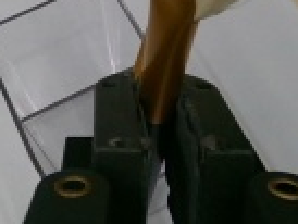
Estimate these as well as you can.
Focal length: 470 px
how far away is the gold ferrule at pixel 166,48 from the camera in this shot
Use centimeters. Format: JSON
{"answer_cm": 8.5}
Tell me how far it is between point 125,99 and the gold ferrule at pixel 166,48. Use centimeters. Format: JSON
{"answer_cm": 1.5}
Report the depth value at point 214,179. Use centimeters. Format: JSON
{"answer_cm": 7.7}
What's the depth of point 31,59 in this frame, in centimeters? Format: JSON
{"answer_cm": 19.6}
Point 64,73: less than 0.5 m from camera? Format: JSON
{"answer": true}
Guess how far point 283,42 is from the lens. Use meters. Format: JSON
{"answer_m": 0.316}
